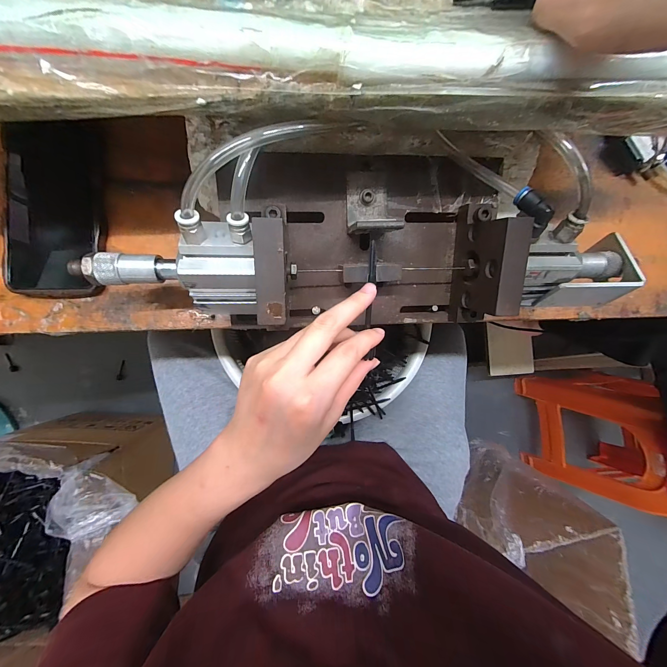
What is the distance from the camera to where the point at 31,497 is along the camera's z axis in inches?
23.65

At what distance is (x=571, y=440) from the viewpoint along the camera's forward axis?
43.78 inches

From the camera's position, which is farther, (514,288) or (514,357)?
(514,357)

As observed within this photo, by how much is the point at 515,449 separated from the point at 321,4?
1.279m

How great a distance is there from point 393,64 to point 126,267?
0.706 ft

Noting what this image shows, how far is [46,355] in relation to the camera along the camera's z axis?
2.987 ft

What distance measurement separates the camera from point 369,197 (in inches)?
9.58

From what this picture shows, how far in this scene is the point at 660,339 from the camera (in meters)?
0.503

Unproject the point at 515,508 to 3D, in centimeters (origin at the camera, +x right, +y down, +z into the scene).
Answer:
(42.2, 40.7, 67.3)

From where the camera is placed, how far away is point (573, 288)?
0.236 metres

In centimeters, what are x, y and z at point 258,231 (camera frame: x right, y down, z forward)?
(-4.9, -6.6, 18.7)

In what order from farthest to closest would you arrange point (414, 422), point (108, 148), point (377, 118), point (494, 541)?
point (494, 541) > point (414, 422) > point (108, 148) > point (377, 118)

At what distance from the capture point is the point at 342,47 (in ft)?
0.497

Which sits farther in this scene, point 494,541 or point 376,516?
point 494,541

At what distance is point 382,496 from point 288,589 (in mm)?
140

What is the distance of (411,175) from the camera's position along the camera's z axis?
0.828 ft

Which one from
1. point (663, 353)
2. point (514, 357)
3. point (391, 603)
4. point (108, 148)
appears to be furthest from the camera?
point (514, 357)

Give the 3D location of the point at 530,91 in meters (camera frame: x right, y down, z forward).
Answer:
(0.119, -0.146, 0.174)

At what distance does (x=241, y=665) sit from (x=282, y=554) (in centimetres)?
6.7

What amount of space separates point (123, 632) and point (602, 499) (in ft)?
3.336

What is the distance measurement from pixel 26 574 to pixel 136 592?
666 mm

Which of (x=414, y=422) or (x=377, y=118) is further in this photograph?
(x=414, y=422)

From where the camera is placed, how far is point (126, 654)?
0.179 meters
